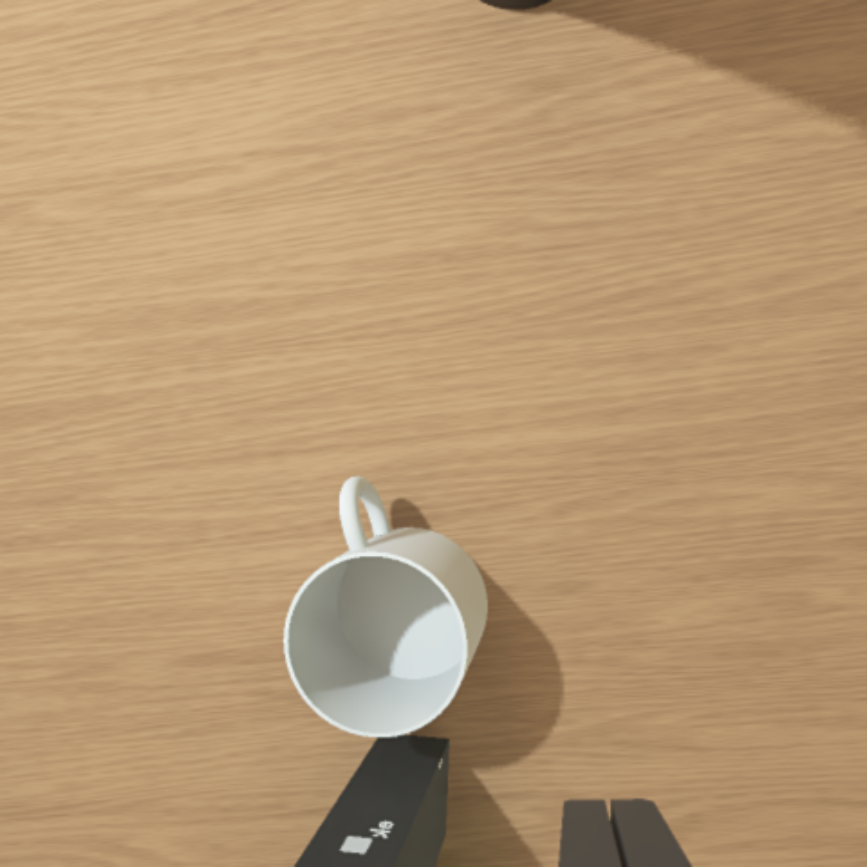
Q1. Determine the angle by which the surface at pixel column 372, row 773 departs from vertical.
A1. approximately 0 degrees

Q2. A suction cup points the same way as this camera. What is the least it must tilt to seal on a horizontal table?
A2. approximately 13 degrees

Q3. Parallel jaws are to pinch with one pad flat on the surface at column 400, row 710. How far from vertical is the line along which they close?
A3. approximately 90 degrees

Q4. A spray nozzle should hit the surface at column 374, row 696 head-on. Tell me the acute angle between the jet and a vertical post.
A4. approximately 89 degrees

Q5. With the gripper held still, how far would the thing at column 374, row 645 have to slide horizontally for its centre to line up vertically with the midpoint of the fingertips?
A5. approximately 13.0cm

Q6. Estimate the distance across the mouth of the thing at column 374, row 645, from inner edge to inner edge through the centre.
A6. approximately 9.1cm

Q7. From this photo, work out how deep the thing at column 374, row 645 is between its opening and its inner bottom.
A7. approximately 7.4cm

